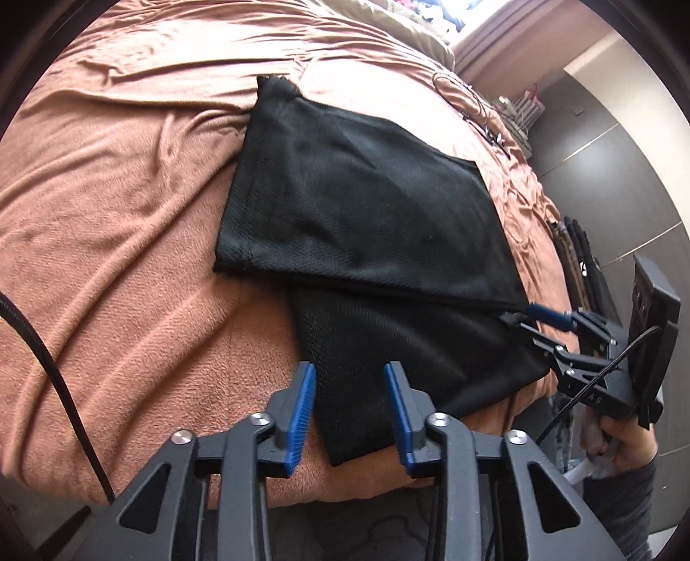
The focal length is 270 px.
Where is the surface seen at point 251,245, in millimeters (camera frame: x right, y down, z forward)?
(-49, -27, 130)

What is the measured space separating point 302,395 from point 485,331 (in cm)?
17.1

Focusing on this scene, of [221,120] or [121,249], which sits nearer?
[121,249]

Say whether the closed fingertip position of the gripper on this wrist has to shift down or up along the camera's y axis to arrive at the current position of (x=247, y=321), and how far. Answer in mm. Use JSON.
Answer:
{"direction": "up", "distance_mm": 23}

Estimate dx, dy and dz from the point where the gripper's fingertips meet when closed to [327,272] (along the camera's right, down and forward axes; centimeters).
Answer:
(-1.0, -4.8, 1.2)

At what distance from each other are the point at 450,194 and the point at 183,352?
272 mm

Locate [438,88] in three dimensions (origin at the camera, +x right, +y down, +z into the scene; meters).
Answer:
(0.243, -0.552, 0.504)

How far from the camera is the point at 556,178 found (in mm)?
1139

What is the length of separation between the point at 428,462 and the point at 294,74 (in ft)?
1.286

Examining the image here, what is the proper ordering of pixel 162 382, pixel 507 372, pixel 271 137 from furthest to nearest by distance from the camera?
pixel 507 372 → pixel 271 137 → pixel 162 382

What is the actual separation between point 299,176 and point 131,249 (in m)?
0.112

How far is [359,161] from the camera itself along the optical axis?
0.624 ft

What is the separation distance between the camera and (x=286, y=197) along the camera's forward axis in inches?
5.85

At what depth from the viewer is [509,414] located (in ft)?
0.664

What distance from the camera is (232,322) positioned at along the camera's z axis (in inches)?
4.76

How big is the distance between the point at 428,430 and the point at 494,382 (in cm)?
15.1

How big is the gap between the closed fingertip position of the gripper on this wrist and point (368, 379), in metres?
0.017

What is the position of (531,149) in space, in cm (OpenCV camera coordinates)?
(126.0, -101.0, 125.8)

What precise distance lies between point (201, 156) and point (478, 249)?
0.253 meters

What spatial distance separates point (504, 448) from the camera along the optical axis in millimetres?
61

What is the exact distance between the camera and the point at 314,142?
178mm

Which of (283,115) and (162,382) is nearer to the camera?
(162,382)

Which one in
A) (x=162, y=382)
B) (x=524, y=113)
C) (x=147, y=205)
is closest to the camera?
(x=162, y=382)

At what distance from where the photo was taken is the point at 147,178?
119 mm

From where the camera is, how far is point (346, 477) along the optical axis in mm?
119

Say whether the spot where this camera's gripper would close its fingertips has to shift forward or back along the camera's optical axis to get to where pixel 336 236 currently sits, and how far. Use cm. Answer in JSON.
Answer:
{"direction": "forward", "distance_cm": 2.5}

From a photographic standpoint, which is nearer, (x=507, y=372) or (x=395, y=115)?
(x=507, y=372)
